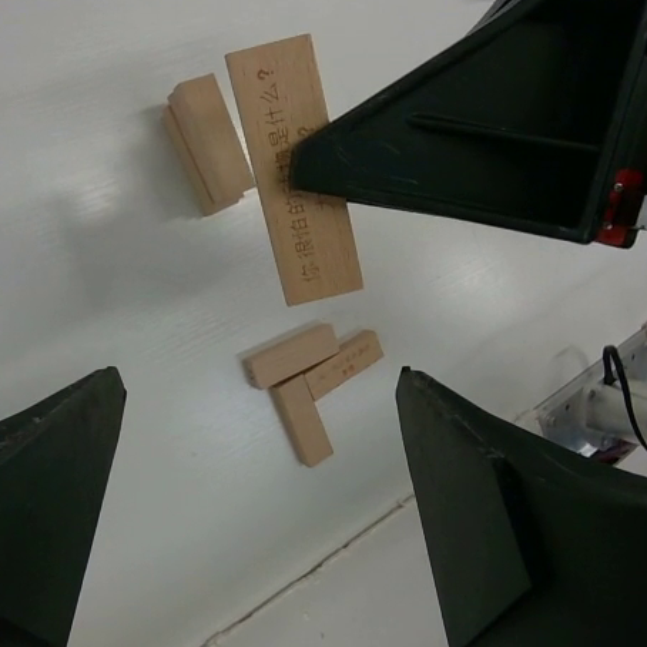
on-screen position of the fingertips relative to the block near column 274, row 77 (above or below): Below.
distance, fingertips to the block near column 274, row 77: 8.5 cm.
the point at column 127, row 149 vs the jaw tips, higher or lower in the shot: Higher.
